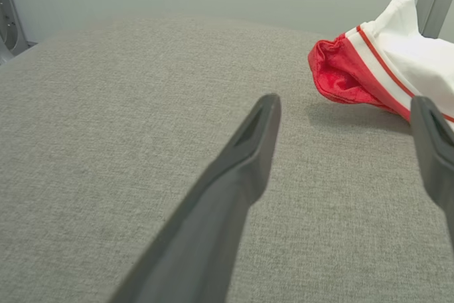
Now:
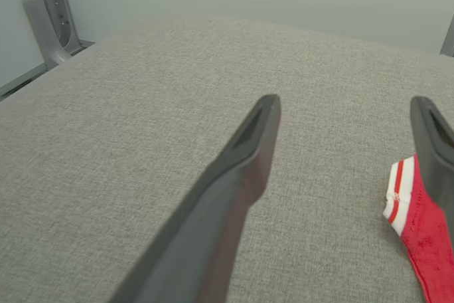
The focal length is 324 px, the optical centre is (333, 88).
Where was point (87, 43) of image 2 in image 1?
[32, 44]
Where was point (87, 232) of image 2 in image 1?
[22, 238]
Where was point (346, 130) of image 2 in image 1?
[300, 123]
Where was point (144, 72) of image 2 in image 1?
[89, 71]
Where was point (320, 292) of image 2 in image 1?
[270, 284]
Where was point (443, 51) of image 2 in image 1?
hidden
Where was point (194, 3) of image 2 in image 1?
[151, 1]
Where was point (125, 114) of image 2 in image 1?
[66, 115]
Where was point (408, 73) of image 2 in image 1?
hidden
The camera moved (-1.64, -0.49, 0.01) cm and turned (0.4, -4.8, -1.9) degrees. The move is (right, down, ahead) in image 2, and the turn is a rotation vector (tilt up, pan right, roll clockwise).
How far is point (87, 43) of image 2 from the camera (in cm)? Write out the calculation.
In image 1: (32, 44)
Lens distortion: too large to triangulate
Depth ≈ 87.1 cm
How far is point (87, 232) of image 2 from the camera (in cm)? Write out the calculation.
In image 1: (22, 238)
Lens distortion: too large to triangulate
Depth ≈ 18.4 cm
